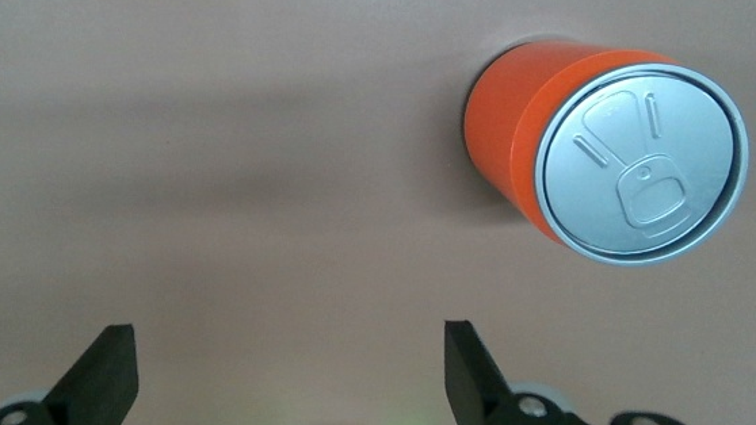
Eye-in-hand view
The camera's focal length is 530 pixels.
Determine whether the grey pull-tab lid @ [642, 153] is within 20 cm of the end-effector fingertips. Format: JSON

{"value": false}

